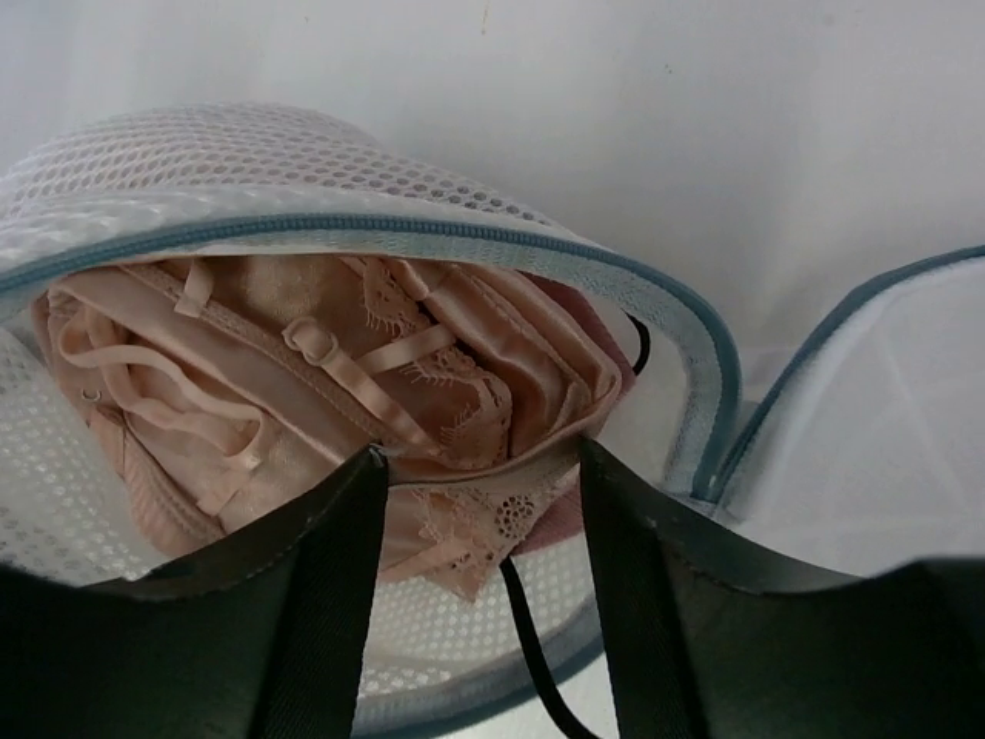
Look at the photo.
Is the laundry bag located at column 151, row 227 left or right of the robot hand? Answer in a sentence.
Horizontally, the laundry bag located at column 151, row 227 is offset from the gripper to the left.
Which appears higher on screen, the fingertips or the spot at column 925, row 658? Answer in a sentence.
In the picture, the fingertips appear higher than the spot at column 925, row 658.
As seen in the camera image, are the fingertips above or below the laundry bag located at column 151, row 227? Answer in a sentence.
The fingertips appear below the laundry bag located at column 151, row 227 in the camera image.
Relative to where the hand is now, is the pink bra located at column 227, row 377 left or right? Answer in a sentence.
The pink bra located at column 227, row 377 is positioned to the gripper's left.
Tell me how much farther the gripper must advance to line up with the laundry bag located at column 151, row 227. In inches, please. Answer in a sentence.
Along the gripper's pointing direction, the laundry bag located at column 151, row 227 lies ahead of the fingertips by 0.5 inches.
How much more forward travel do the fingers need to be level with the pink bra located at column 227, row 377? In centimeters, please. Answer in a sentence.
Ignoring sideways offset, the pink bra located at column 227, row 377 is ahead of the fingertips along the gripper's axis by 1.0 centimeters.
